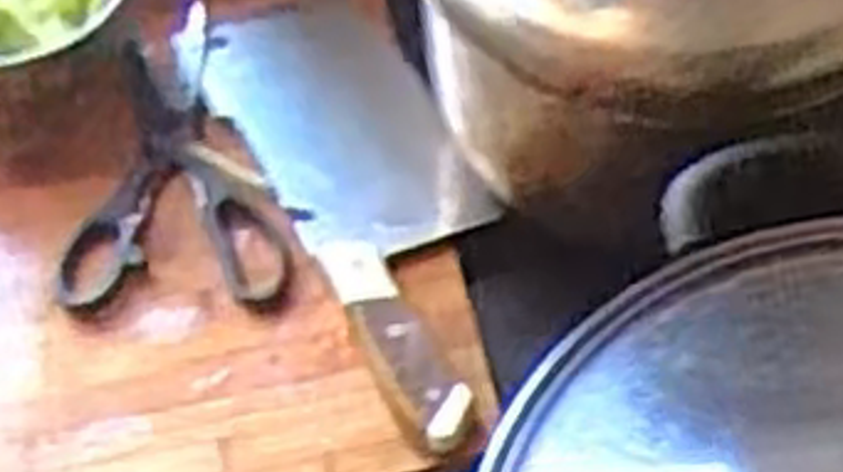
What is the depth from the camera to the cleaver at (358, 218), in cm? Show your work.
Opposite edges: (213, 26), (465, 450)
Physical size across the line of sight ~ 25.7 cm
Apparent size = sqrt((465 - 213)**2 + (450 - 26)**2) = 493 px
Focal length ~ 1610 px
Distance = focal length * physical size / apparent size = 1610 * 25.7 / 493 = 83.9 cm
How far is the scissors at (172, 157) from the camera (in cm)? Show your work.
Opposite edges: (199, 3), (72, 317)
Physical size across the line of sight ~ 17.4 cm
Apparent size = sqrt((199 - 72)**2 + (317 - 3)**2) = 339 px
Distance = focal length * physical size / apparent size = 1610 * 17.4 / 339 = 82.6 cm
